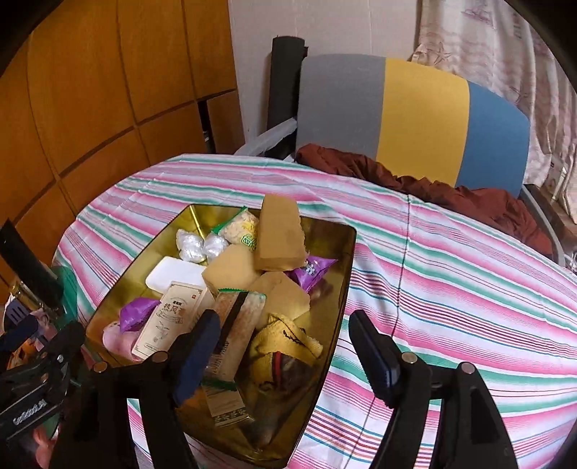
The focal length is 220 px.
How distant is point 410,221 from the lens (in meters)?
0.346

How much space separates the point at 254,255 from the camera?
27.6 cm

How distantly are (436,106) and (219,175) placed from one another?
85.9 cm

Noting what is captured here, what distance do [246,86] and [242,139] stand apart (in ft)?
1.251

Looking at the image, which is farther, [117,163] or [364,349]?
[117,163]

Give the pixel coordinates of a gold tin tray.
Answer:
[343, 274]

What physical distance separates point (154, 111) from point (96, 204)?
0.478m

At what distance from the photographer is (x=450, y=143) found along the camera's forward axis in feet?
2.037

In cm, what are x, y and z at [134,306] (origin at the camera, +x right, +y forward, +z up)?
(-15.9, 19.4, -5.8)

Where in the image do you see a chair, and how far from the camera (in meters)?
(415,119), 0.649 meters

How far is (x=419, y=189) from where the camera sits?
404mm

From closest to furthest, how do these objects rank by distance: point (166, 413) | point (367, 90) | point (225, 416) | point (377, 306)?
1. point (166, 413)
2. point (225, 416)
3. point (377, 306)
4. point (367, 90)

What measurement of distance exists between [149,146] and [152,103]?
0.196 m

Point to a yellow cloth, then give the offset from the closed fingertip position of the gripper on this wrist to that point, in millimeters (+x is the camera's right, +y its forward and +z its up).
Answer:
[285,341], offset (1, 45, -38)

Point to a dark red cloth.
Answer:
(433, 188)

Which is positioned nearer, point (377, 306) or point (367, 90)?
point (377, 306)

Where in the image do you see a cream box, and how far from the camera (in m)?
[170, 319], 0.189 m

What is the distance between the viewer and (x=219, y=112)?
104.0cm

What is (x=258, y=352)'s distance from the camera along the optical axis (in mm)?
176

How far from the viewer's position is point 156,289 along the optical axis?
0.903 feet

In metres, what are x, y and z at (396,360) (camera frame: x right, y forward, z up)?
(0.043, 0.068, -0.041)

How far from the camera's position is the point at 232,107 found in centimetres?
112.8
